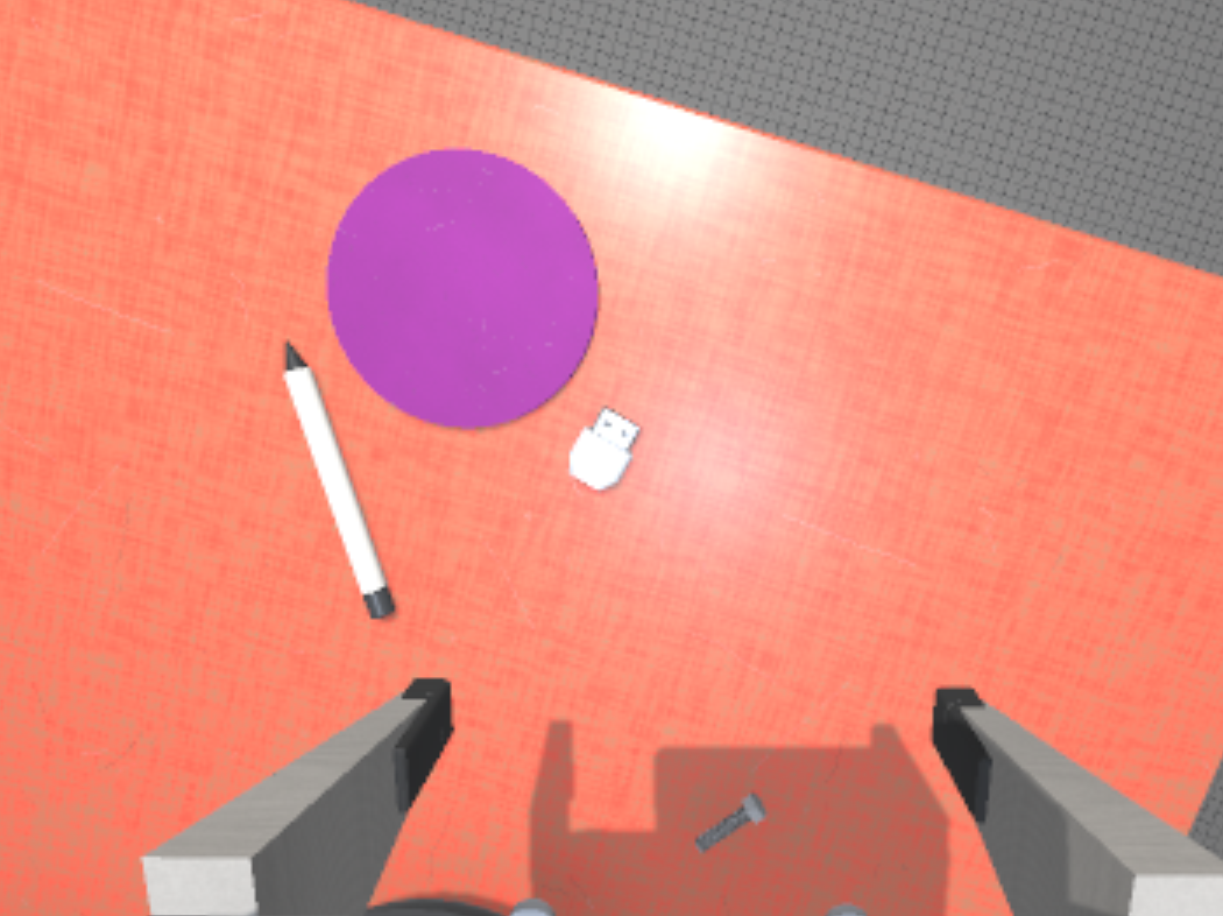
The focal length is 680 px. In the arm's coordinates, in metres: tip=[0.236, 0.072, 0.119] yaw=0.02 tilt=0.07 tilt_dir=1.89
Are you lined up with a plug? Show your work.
Plug: at (602, 449)
Spot straight below the gripper: (700, 544)
Error right in the picture: about -0.035 m
Error up in the picture: about 0.038 m
Picture right, in the arm's axes = (cos(yaw), sin(yaw)) = (cos(0.02), sin(0.02)) = (1.000, 0.020)
Picture up, in the arm's axes = (-sin(yaw), cos(yaw)) = (-0.020, 1.000)
Move = error right * picture right + error up * picture up = -0.035 * (1.000, 0.020) + 0.038 * (-0.020, 1.000) = (-0.036, 0.037) m
Goal = tip + move = (0.236, 0.072) + (-0.036, 0.037) = (0.200, 0.109) m
Distance to move = sqrt((-0.036)^2 + 0.037^2) = 0.052 m
Lined up (within 0.02 m)? 0.052 >= 0.02, so no
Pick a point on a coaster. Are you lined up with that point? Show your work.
Coaster: at (462, 288)
Spot straight below the gripper: (700, 544)
Error right in the picture: about -0.086 m
Error up in the picture: about 0.095 m
Picture right, in the arm's axes = (cos(yaw), sin(yaw)) = (cos(0.02), sin(0.02)) = (1.000, 0.020)
Picture up, in the arm's axes = (-sin(yaw), cos(yaw)) = (-0.020, 1.000)
Move = error right * picture right + error up * picture up = -0.086 * (1.000, 0.020) + 0.095 * (-0.020, 1.000) = (-0.088, 0.093) m
Goal = tip + move = (0.236, 0.072) + (-0.088, 0.093) = (0.148, 0.165) m
Distance to move = sqrt((-0.088)^2 + 0.093^2) = 0.128 m
Lined up (within 0.02 m)? 0.128 >= 0.02, so no
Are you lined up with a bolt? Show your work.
Bolt: at (732, 823)
Spot straight below the gripper: (700, 544)
Error right in the picture: about 0.014 m
Error up in the picture: about -0.108 m
Picture right, in the arm's axes = (cos(yaw), sin(yaw)) = (cos(0.02), sin(0.02)) = (1.000, 0.020)
Picture up, in the arm's axes = (-sin(yaw), cos(yaw)) = (-0.020, 1.000)
Move = error right * picture right + error up * picture up = 0.014 * (1.000, 0.020) + (-0.108) * (-0.020, 1.000) = (0.016, -0.108) m
Goal = tip + move = (0.236, 0.072) + (0.016, -0.108) = (0.252, -0.036) m
Distance to move = sqrt(0.016^2 + (-0.108)^2) = 0.109 m
Lined up (within 0.02 m)? 0.109 >= 0.02, so no
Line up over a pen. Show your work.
Pen: at (337, 484)
Spot straight below the gripper: (700, 544)
Error right in the picture: about -0.134 m
Error up in the picture: about 0.024 m
Picture right, in the arm's axes = (cos(yaw), sin(yaw)) = (cos(0.02), sin(0.02)) = (1.000, 0.020)
Picture up, in the arm's axes = (-sin(yaw), cos(yaw)) = (-0.020, 1.000)
Move = error right * picture right + error up * picture up = -0.134 * (1.000, 0.020) + 0.024 * (-0.020, 1.000) = (-0.134, 0.021) m
Goal = tip + move = (0.236, 0.072) + (-0.134, 0.021) = (0.102, 0.093) m
Distance to move = sqrt((-0.134)^2 + 0.021^2) = 0.136 m
Lined up already (within 0.02 m)? 0.136 >= 0.02, so no
